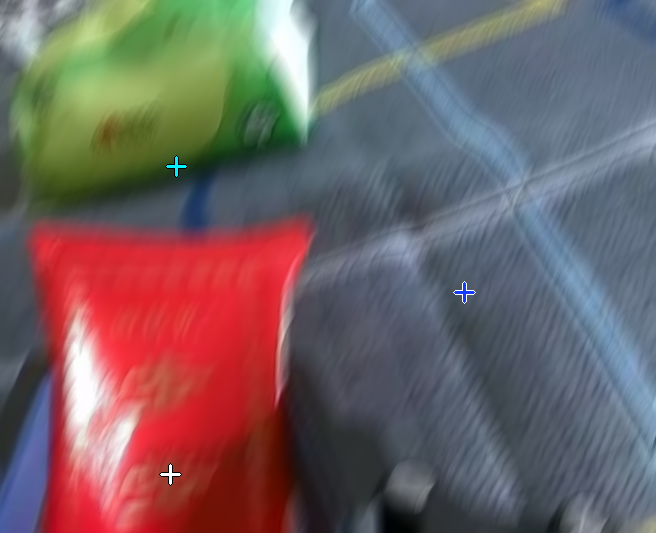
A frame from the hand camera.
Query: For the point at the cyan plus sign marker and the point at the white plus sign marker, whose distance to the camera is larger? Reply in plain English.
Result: The point at the cyan plus sign marker is the farther one.
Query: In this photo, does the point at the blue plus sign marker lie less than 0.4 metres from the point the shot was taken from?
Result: yes
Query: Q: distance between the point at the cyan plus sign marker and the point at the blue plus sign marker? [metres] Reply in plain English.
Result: Looks like 0.135 metres.
